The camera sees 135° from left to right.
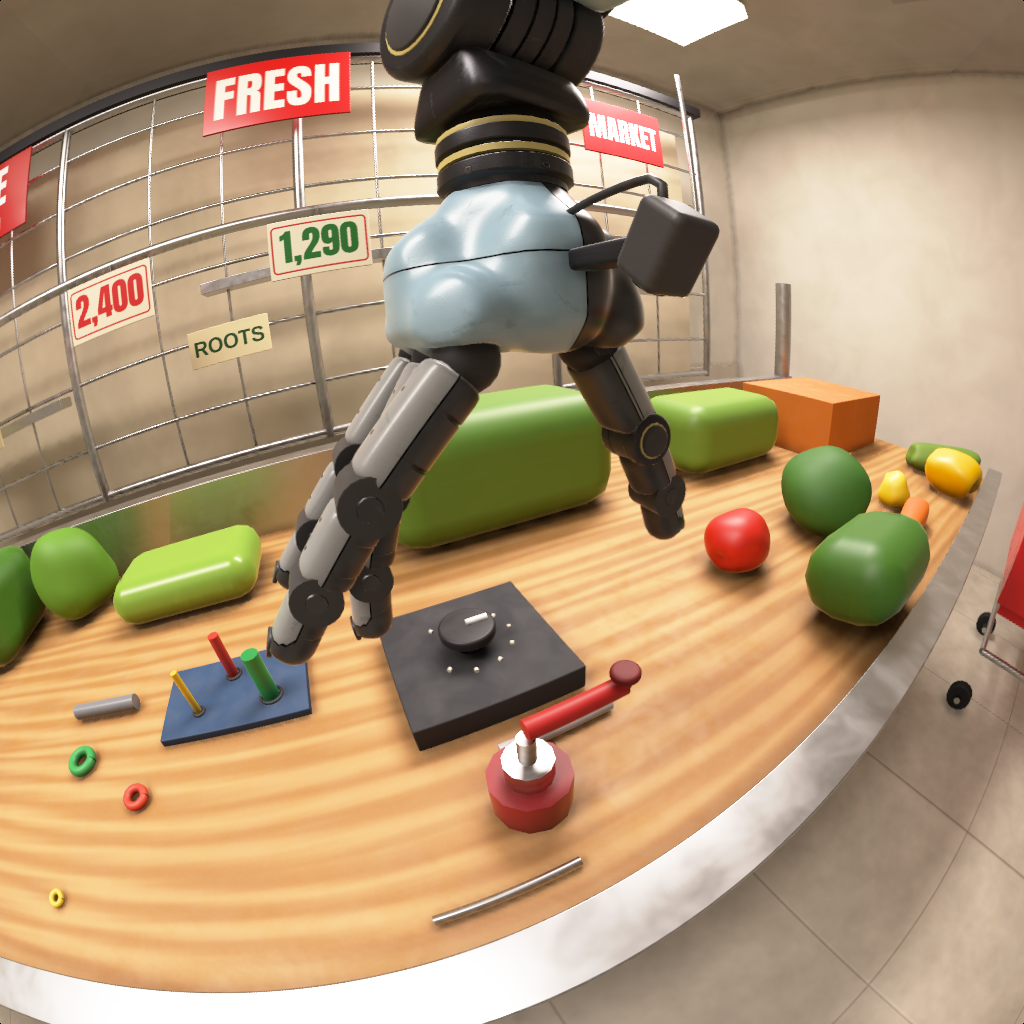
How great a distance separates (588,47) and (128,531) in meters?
1.157

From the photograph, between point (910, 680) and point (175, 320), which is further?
point (175, 320)

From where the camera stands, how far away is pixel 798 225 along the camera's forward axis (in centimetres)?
221.7

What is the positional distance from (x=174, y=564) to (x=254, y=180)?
1658 millimetres

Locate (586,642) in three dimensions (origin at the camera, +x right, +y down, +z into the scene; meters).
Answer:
(0.096, 0.168, 0.537)

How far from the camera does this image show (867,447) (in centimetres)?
115.5

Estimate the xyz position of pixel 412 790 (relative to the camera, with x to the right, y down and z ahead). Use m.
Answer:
(-0.096, 0.270, 0.356)

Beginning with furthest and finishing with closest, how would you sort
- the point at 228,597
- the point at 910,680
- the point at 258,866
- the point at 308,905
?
the point at 228,597
the point at 910,680
the point at 258,866
the point at 308,905

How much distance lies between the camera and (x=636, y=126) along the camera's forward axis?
1473mm

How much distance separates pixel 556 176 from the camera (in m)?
0.138

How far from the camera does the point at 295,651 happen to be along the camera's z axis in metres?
0.147

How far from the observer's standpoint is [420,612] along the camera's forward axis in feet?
1.857

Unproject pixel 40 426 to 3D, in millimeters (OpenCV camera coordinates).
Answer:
(-2128, -386, 1103)

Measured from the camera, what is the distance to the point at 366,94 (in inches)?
48.24

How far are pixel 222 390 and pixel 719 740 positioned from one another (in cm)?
197.7

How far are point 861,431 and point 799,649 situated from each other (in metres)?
1.123

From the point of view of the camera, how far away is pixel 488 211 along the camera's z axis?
0.133 meters

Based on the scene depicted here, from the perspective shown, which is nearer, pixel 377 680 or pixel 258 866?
pixel 258 866

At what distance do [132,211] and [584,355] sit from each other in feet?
7.117

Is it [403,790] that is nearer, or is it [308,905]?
[308,905]

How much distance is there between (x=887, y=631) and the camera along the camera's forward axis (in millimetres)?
445

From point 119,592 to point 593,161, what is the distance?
261.4 cm

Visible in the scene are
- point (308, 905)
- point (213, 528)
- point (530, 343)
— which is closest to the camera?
point (530, 343)
